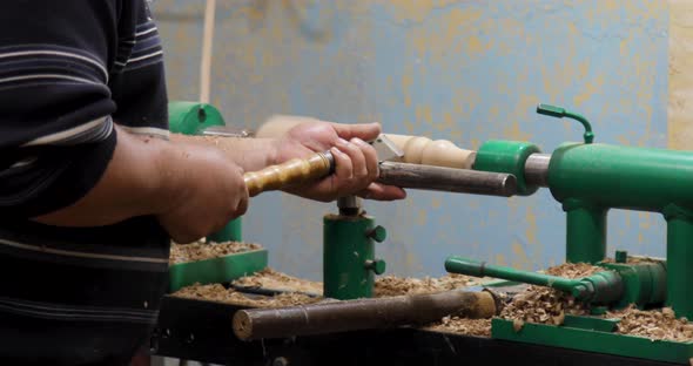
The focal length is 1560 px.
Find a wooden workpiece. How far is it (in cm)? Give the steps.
Position in the image: (361, 313)
Edges: (234, 325), (495, 302)
Apparent size = √((495 − 234)² + (325 − 302)²) = 262 px
Physical size ≈ 32.0 cm
Depth = focal length × physical size / apparent size = 1560 × 32.0 / 262 = 190.5 cm
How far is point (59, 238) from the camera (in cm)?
160.1
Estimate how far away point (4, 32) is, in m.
1.448
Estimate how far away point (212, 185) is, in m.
1.604
